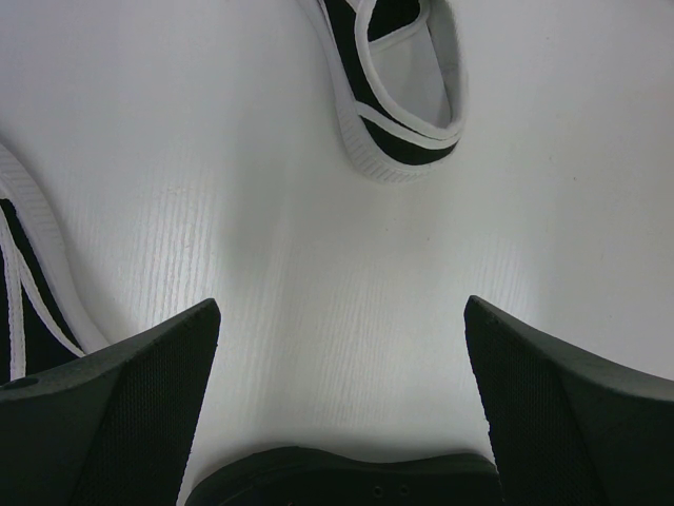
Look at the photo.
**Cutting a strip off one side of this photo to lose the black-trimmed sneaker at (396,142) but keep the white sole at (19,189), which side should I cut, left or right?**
right

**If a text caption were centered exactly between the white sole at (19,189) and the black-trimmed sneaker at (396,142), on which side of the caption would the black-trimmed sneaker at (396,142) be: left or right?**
right

